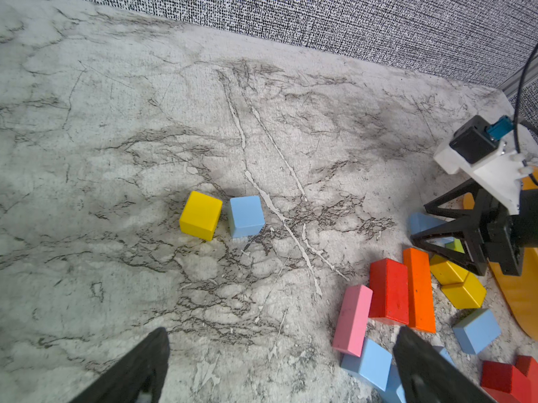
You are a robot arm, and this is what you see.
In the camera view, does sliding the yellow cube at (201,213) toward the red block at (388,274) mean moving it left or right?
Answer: right
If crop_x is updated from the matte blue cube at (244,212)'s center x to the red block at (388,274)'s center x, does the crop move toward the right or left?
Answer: right
